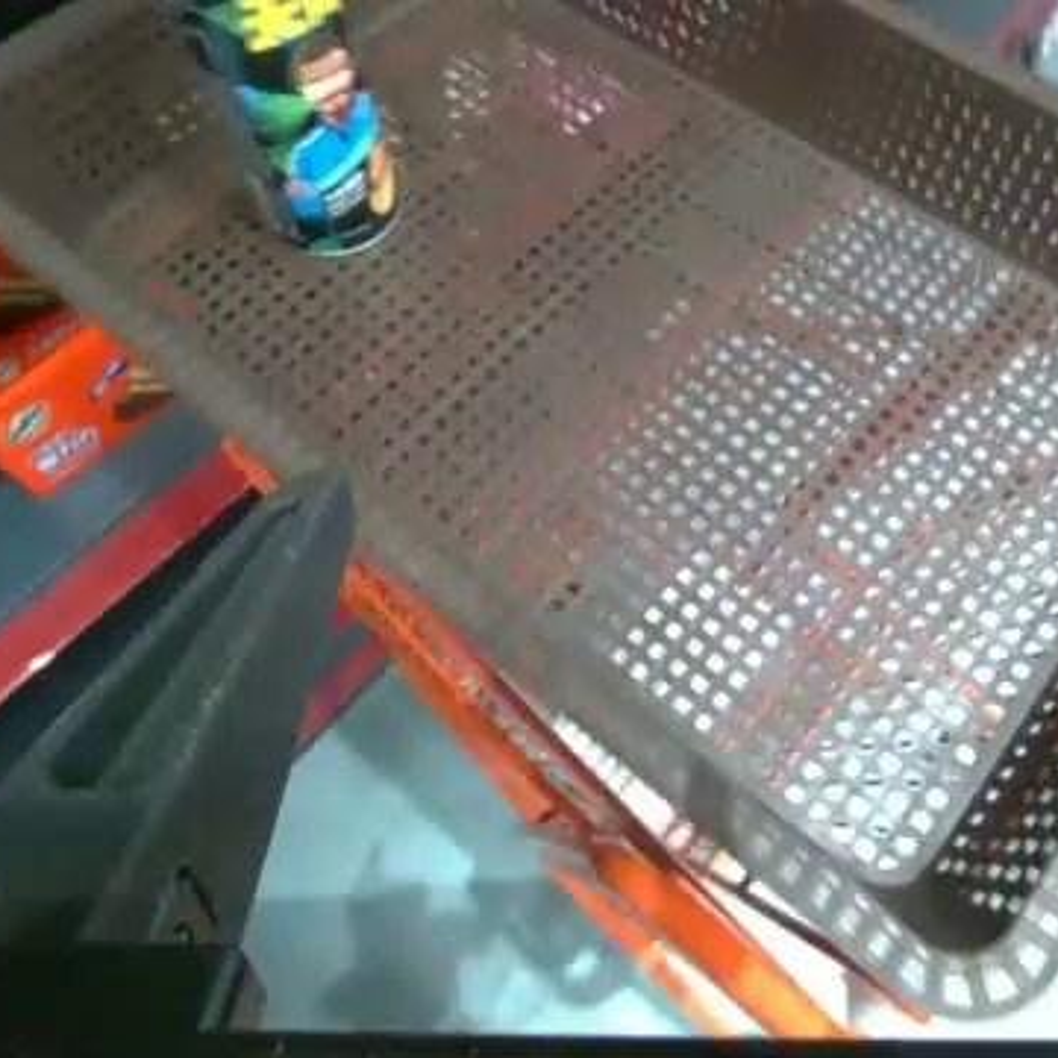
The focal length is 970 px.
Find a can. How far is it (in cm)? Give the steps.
Location: (304, 116)
Opposite edges: (235, 139), (369, 86)
Size in the image = sqrt((369 - 235)**2 + (139 - 86)**2) = 144 px
Physical size ~ 6.2 cm
Depth = focal length * physical size / size in the image = 970 * 6.2 / 144 = 41.8 cm
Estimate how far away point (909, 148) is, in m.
0.482
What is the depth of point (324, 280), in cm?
46.7
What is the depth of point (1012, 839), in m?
0.322
